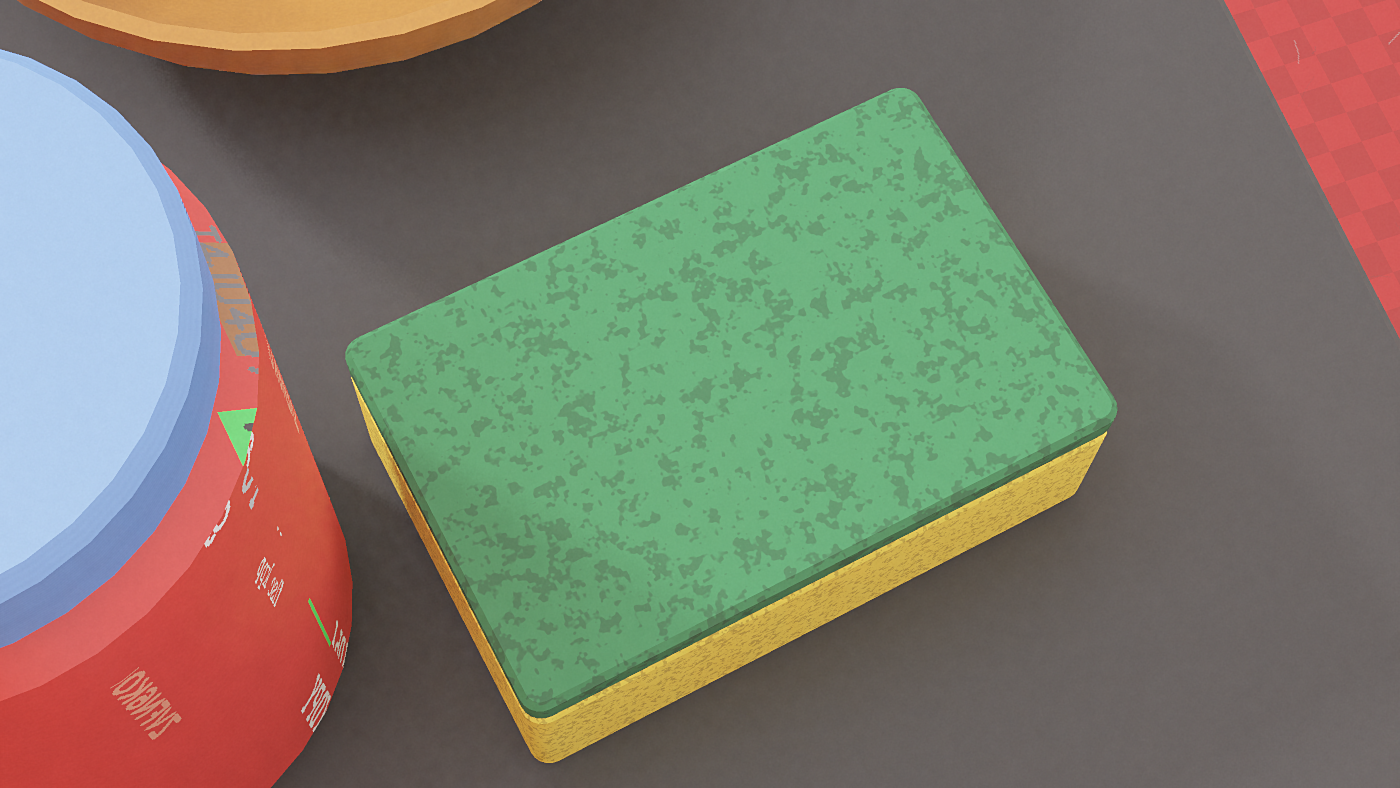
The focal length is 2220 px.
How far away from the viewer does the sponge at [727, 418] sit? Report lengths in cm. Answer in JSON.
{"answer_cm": 31.6}
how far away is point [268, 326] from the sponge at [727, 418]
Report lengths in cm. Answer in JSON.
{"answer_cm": 8.5}
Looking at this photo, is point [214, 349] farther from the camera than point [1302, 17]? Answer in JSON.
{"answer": false}
